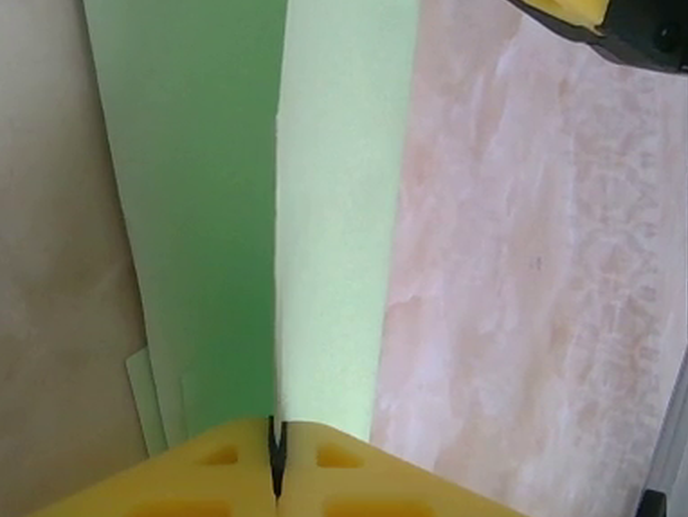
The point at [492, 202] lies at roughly 19 cm from the camera.
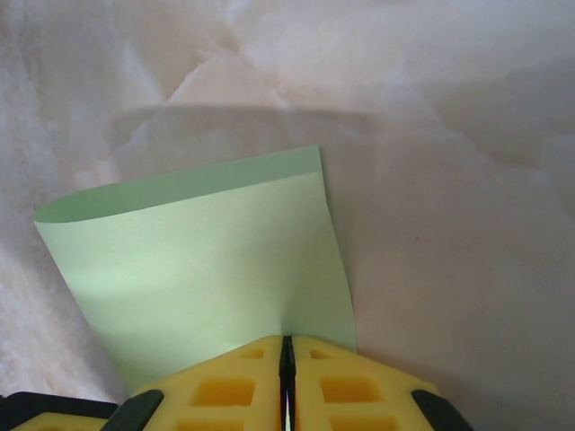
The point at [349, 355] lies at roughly 8 cm from the camera.
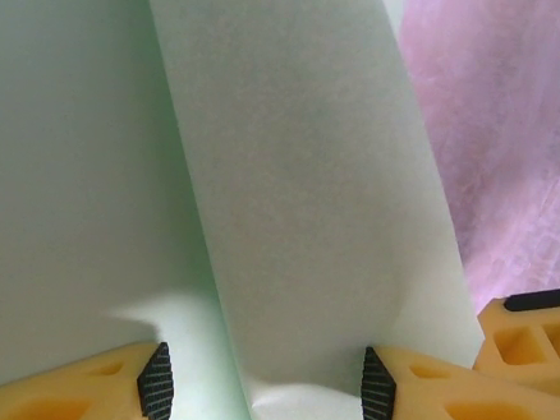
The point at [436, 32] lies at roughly 13 cm from the camera.
